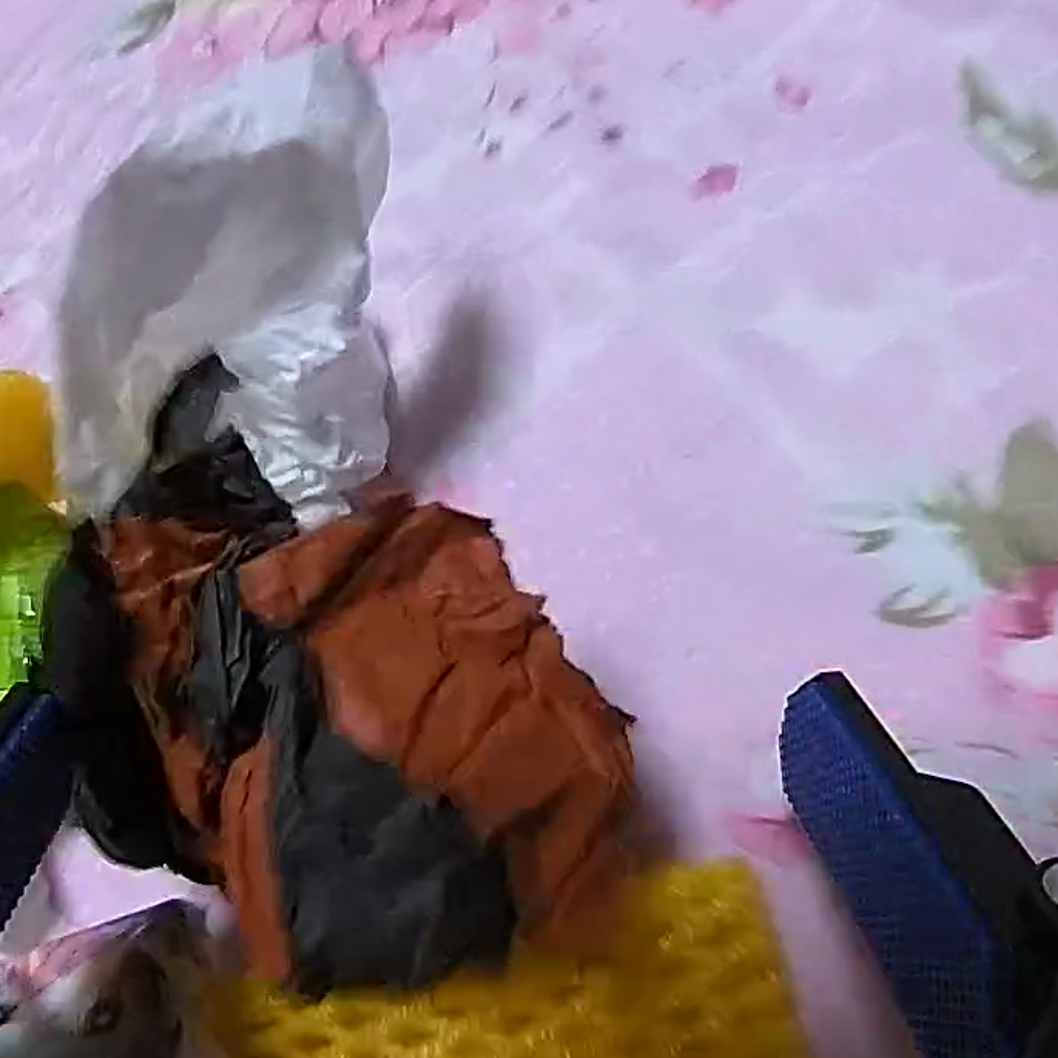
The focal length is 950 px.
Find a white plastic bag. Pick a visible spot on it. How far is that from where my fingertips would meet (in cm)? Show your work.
Where the fingertips would meet: pixel (435, 701), depth ≈ 12.9 cm
White plastic bag: pixel (225, 244), depth ≈ 12.6 cm
Forward = object depth - fingertip depth = 12.6 - 12.9 = -0.3 cm
Right of the fingertips ≈ -2.9 cm
Down from the fingertips ≈ -6.3 cm
Distance = √(forward² + right² + down²) = √((-0.3)² + (-2.9)² + (-6.3)²) = 6.9 cm
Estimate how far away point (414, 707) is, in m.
0.10
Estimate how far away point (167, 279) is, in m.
0.13
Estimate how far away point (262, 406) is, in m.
0.12
